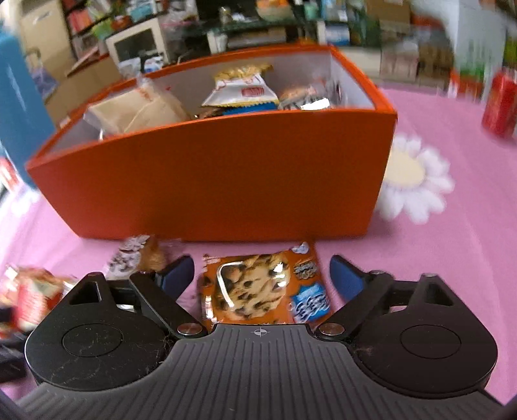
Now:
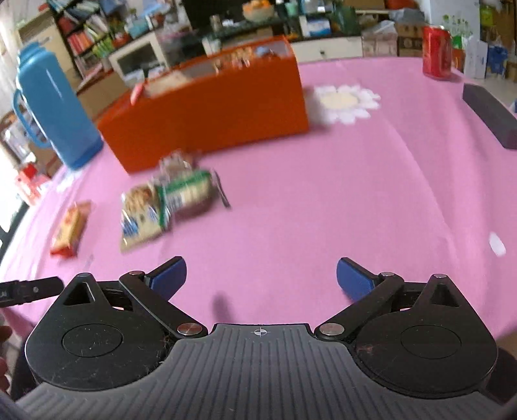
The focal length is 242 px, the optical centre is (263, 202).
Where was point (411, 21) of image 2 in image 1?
[436, 46]
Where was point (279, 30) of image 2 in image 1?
[293, 33]
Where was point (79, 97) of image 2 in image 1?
[67, 81]
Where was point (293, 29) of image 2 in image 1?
[308, 34]
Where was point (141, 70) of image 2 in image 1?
[137, 58]
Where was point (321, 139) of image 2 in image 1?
[385, 254]
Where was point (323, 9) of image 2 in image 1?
[345, 18]
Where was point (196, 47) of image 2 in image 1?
[200, 40]
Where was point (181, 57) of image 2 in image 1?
[182, 49]
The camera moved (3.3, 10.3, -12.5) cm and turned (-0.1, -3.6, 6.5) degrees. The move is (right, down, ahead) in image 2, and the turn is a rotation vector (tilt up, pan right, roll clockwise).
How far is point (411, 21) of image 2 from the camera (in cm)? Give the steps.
Match in image 1: (436, 46)
Lens distortion: too large to triangulate
Depth by eye ≈ 102.5 cm
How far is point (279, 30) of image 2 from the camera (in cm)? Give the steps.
Match in image 1: (293, 33)
Lens distortion: too large to triangulate
Depth by eye ≈ 135.7 cm
